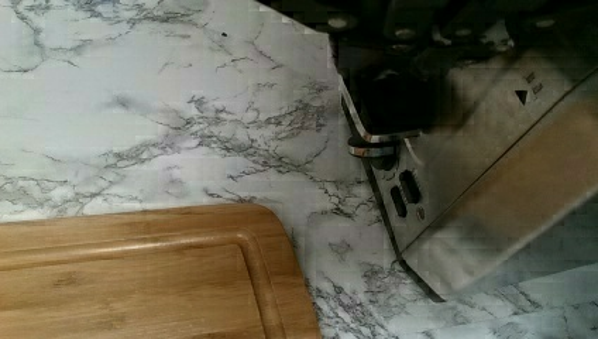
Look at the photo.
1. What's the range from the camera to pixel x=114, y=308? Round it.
Maybe 20 centimetres.
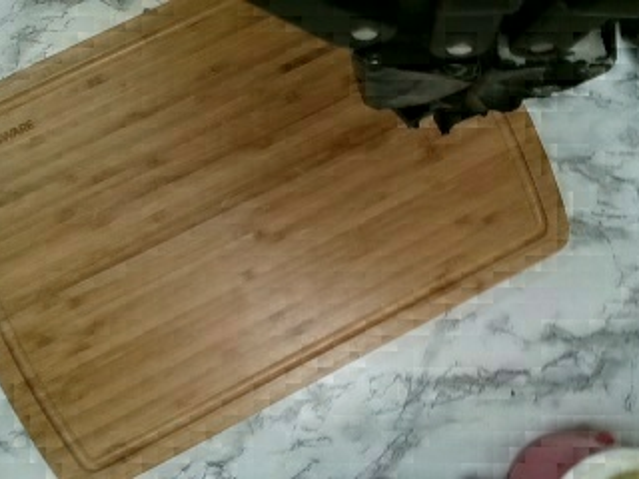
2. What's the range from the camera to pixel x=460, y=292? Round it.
Maybe 45 centimetres.
